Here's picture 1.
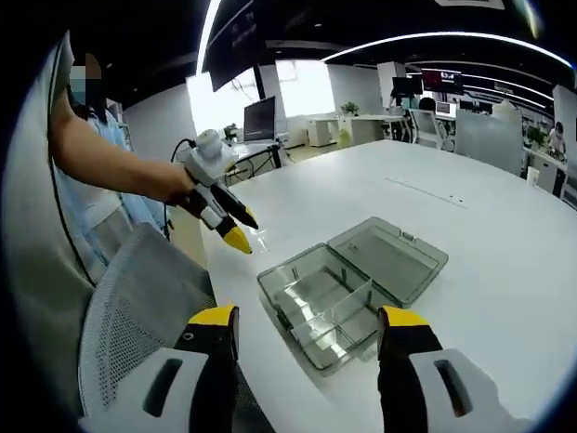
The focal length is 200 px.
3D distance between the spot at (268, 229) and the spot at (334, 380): 35.3 cm
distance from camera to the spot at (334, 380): 15.6 cm
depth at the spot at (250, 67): 68.4 cm
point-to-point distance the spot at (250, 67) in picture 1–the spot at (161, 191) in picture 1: 75.7 cm
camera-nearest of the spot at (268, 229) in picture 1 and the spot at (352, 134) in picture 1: the spot at (268, 229) in picture 1
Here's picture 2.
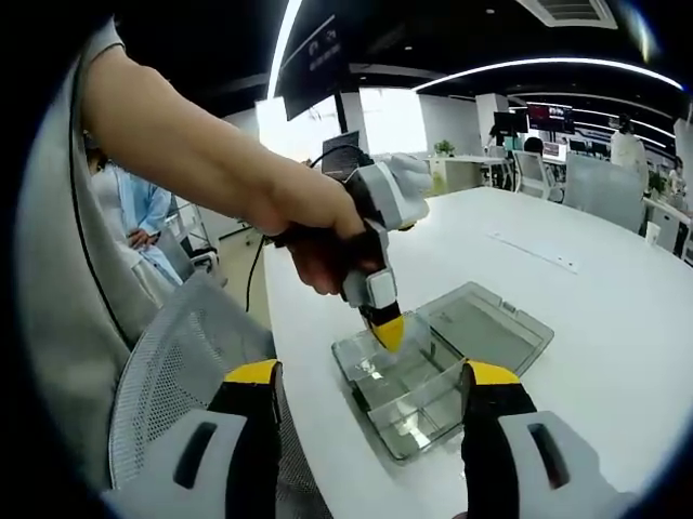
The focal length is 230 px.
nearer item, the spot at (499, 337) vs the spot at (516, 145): the spot at (499, 337)
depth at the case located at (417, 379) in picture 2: 24.7 cm
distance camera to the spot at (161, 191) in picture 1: 26.7 cm
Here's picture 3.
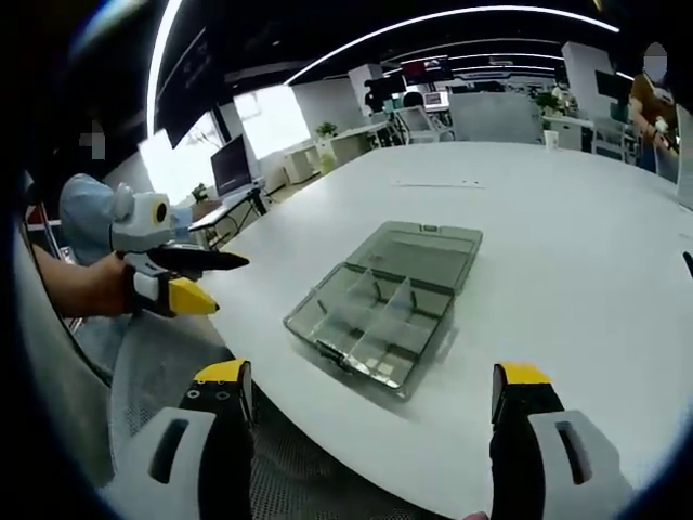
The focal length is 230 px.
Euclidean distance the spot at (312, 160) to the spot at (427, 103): 293.4 cm
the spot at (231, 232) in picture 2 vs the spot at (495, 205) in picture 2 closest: the spot at (495, 205) in picture 2
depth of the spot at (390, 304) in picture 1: 19.3 cm
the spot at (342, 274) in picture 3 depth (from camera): 31.2 cm
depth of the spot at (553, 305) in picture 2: 29.0 cm
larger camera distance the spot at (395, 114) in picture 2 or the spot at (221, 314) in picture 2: the spot at (395, 114) in picture 2
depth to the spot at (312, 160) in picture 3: 456.3 cm
